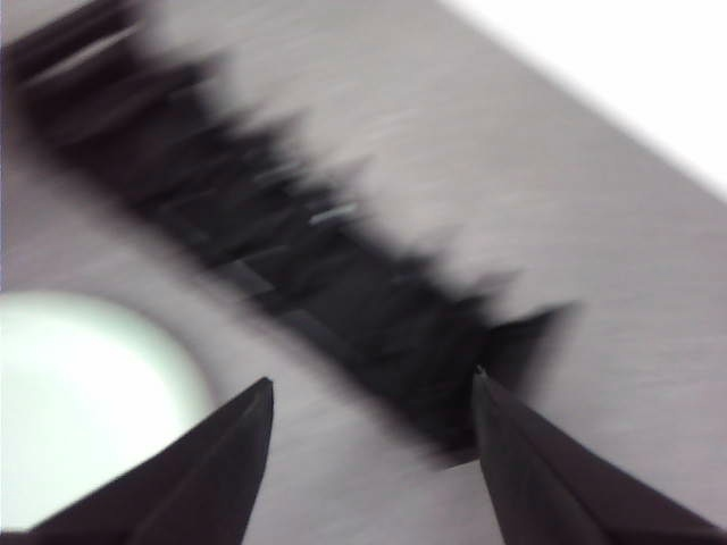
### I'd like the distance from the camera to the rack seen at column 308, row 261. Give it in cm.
38.6 centimeters.

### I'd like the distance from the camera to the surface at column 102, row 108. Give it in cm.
37.5 centimeters.

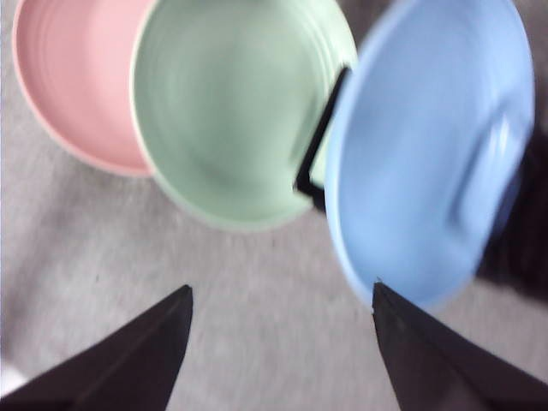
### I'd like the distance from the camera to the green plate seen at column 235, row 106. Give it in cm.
31.0 centimeters.

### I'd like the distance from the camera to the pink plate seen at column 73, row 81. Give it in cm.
34.6 centimeters.

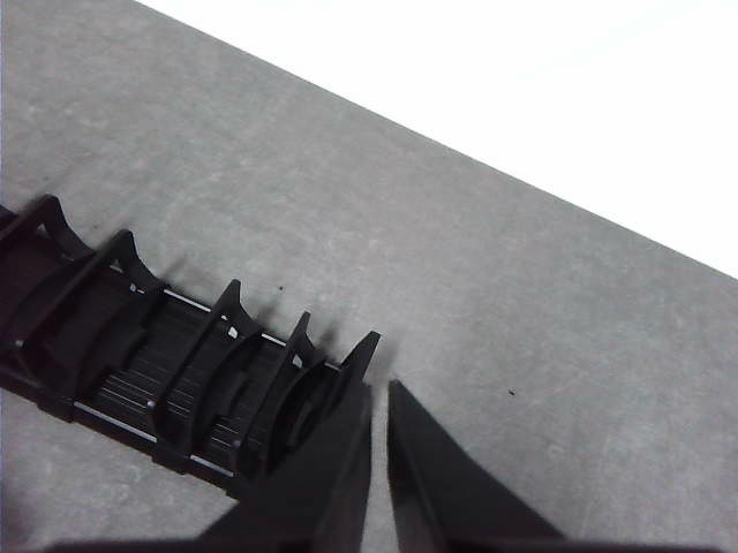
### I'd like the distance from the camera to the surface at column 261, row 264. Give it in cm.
46.3 centimeters.

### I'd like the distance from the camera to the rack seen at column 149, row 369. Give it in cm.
37.8 centimeters.

